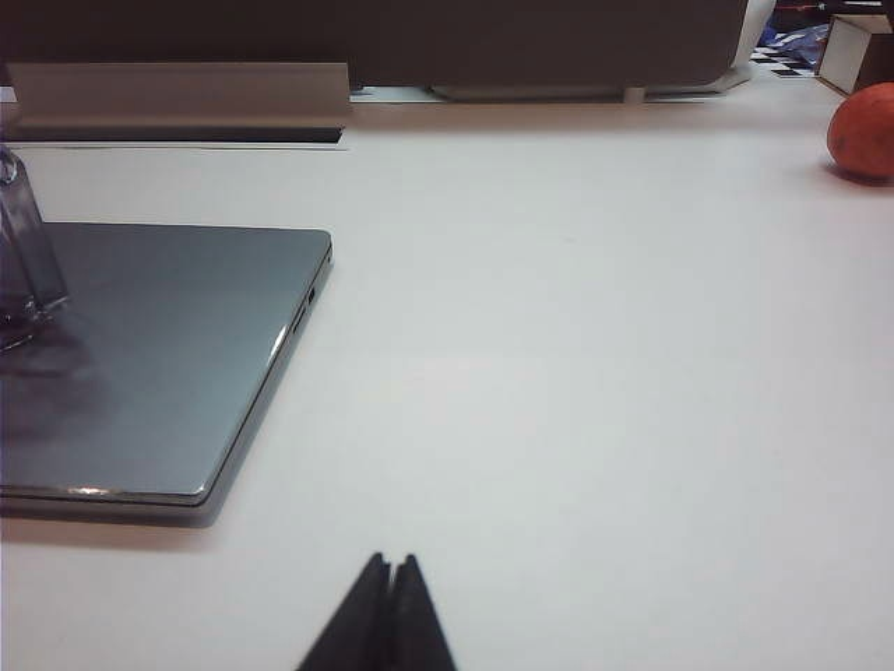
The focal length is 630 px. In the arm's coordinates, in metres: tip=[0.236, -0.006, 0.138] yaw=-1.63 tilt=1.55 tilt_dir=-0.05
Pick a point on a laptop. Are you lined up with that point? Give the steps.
Laptop: pixel (134, 401)
Spot straight below the gripper: below the picture
Error right in the picture ≈ -0.140 m
Error up in the picture ≈ 0.162 m
Picture right, in the arm's axes = (cos(yaw), sin(yaw)) = (cos(-1.63), sin(-1.63)) = (-0.059, -0.998)
Picture up, in the arm's axes = (-sin(yaw), cos(yaw)) = (0.998, -0.059)
Move = error right × picture right + error up × picture up = -0.140 × (-0.059, -0.998) + 0.162 × (0.998, -0.059) = (0.170, 0.130) m
Goal = tip + move = (0.236, -0.006) + (0.170, 0.130) = (0.406, 0.124) m
Distance to move = √(0.170² + 0.130²) = 0.214 m
Lined up (within 0.02 m)? 0.214 ≥ 0.02, so no
